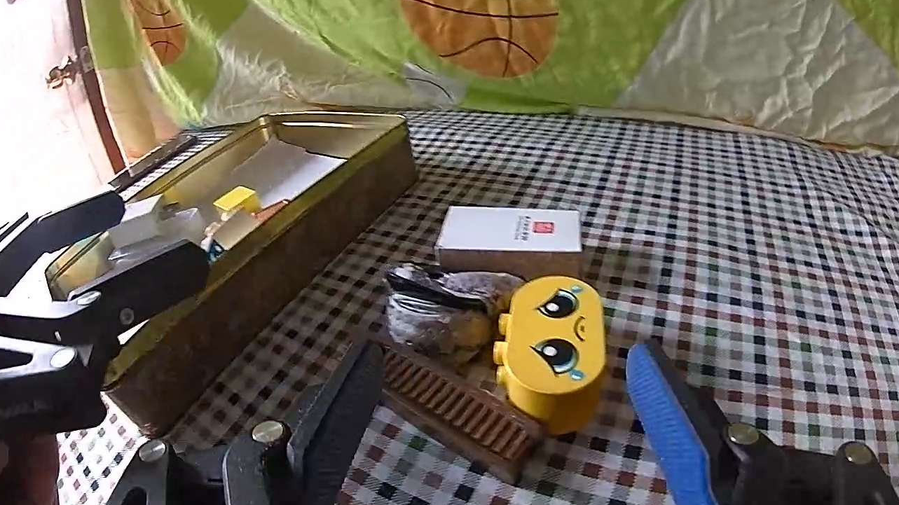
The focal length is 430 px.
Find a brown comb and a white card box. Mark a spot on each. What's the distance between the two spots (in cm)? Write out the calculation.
Brown comb: pixel (457, 409), depth ≈ 15.3 cm
White card box: pixel (509, 234), depth ≈ 22.6 cm
Difference in the image plane ≈ 6.9 cm
Depth difference = 22.6 - 15.3 = 7.3 cm
Straight-line distance = √(difference in the image plane² + depth difference²) = √(6.9² + 7.3²) = 10.0 cm
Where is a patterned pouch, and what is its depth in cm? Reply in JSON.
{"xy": [439, 311], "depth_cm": 17.6}
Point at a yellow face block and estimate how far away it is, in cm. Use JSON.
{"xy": [555, 353], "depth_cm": 15.3}
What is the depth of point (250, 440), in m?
0.066
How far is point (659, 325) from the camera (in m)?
0.199
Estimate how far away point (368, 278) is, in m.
0.243
